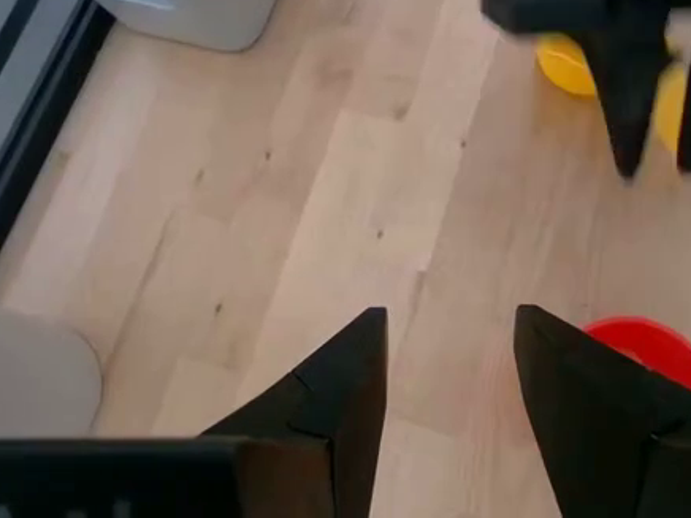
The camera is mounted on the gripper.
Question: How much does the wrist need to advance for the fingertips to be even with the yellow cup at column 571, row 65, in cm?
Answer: roughly 25.4 centimeters

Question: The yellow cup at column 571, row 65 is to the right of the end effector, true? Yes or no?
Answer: yes

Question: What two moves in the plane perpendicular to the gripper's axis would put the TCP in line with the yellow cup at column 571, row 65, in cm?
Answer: right 9.5 centimeters, up 4.7 centimeters

